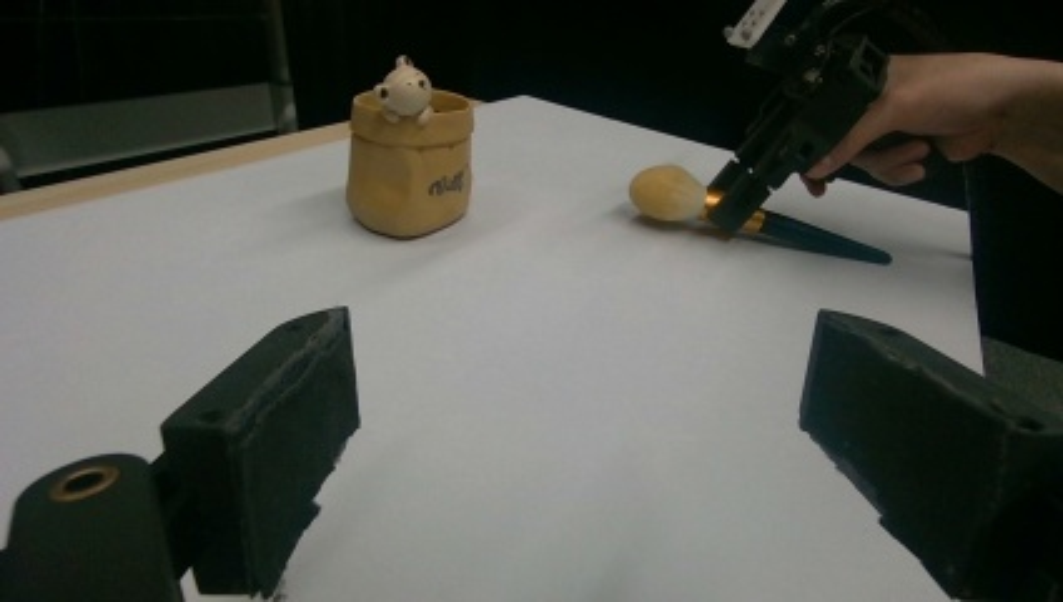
How much jaw opening does the tan pot require?
0.075 meters
Estimate how far from the lens the tan pot is.
0.328 meters
